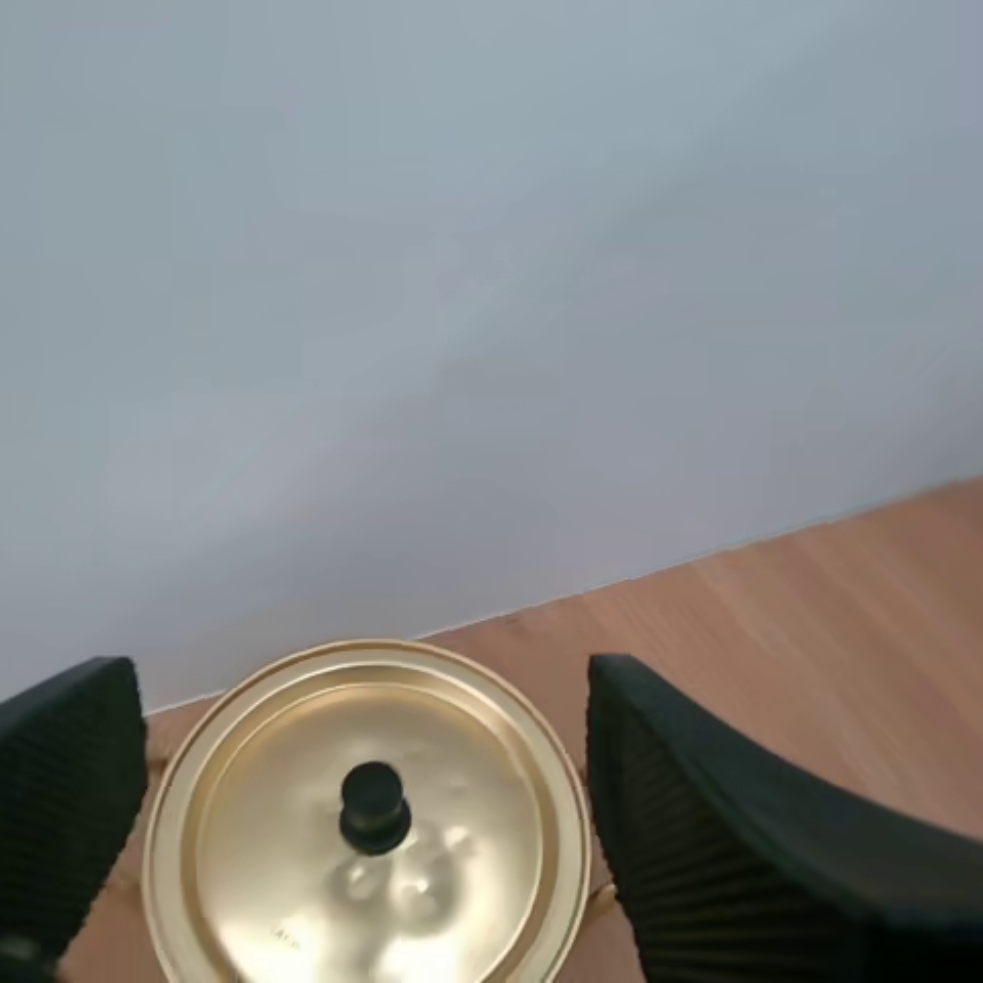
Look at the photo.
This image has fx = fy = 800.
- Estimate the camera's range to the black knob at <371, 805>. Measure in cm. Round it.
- 29 cm
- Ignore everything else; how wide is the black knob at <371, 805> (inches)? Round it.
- 1 in
